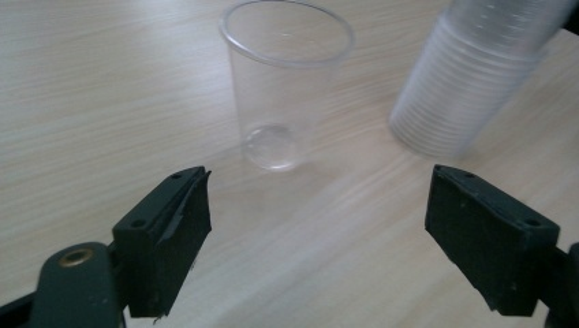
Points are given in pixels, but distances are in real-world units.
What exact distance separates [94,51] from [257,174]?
20.4 cm

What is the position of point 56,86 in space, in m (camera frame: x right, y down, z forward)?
(-0.188, -0.063, 0.238)

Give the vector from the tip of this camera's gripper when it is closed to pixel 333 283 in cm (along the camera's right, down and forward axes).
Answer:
(1.5, 6.0, 5.4)

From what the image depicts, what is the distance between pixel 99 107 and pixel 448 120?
263 mm

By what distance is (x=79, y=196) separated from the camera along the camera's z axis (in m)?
0.181

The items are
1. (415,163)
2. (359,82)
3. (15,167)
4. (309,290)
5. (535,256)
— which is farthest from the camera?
(359,82)

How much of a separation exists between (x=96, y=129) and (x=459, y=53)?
252 millimetres

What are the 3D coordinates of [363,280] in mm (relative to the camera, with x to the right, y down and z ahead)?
(43, 67, 171)

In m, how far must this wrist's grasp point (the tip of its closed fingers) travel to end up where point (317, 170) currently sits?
0.106

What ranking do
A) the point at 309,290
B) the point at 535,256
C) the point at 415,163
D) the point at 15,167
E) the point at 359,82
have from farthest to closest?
the point at 359,82 → the point at 415,163 → the point at 15,167 → the point at 309,290 → the point at 535,256

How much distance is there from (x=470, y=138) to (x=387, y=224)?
100 millimetres

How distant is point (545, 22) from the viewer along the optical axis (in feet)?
0.525

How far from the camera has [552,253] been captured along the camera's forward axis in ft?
0.203

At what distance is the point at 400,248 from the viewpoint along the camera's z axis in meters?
0.188

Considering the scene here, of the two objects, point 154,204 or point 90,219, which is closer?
point 154,204

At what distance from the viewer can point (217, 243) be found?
17.4cm

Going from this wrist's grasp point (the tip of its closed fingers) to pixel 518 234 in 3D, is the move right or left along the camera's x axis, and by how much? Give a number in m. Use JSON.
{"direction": "right", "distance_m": 0.039}

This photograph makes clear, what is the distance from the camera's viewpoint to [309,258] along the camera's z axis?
0.175 m

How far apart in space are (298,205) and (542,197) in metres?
0.196

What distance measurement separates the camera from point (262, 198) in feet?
0.646

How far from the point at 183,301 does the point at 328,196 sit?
0.109 m

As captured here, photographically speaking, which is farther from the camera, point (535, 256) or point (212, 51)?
point (212, 51)

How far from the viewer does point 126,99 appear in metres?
0.239

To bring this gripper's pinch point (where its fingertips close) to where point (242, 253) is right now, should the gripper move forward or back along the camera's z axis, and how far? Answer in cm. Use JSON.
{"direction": "forward", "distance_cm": 5.9}

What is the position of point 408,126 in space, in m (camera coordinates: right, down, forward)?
(0.094, -0.030, 0.233)

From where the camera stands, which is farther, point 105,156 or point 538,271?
point 105,156

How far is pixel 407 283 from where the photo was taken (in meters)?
0.174
